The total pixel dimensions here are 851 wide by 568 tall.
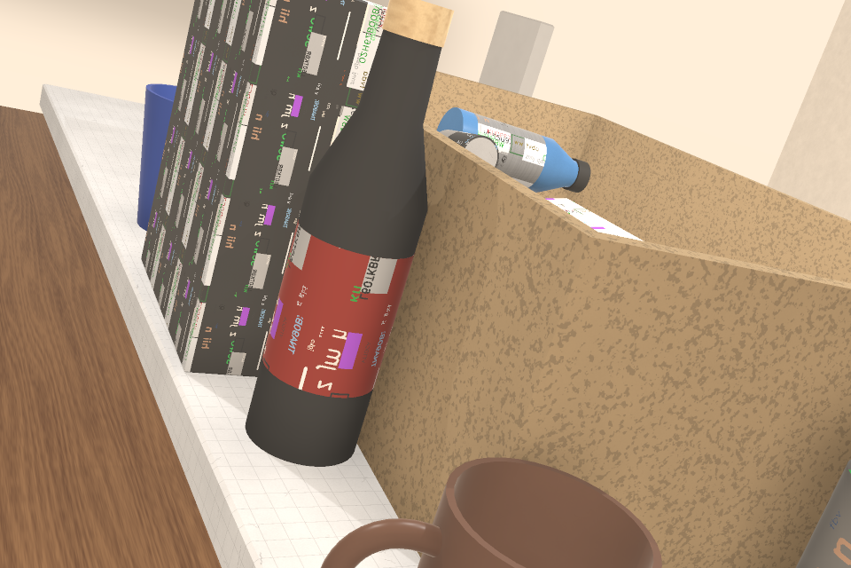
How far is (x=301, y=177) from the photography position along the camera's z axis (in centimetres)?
48.4

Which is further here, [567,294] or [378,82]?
[378,82]

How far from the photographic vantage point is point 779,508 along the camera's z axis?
1.390 feet

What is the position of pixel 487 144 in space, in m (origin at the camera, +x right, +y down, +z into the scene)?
(0.048, -0.107, 0.677)

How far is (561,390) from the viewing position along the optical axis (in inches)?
13.53

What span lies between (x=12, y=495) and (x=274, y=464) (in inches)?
58.69

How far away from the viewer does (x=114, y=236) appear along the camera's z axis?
2.218 feet

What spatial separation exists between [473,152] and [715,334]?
0.344 m

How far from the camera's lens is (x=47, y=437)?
6.285 feet

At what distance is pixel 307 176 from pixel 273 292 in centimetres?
7.0

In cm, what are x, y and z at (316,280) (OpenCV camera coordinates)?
(-5.2, -0.2, 41.9)

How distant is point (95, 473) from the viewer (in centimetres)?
184.7

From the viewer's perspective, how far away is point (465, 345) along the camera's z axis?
39.1 cm

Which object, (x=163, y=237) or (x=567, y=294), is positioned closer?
(x=567, y=294)

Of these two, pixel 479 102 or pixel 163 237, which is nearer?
pixel 163 237

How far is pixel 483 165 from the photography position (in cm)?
40.6

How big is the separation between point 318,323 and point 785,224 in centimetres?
47.1
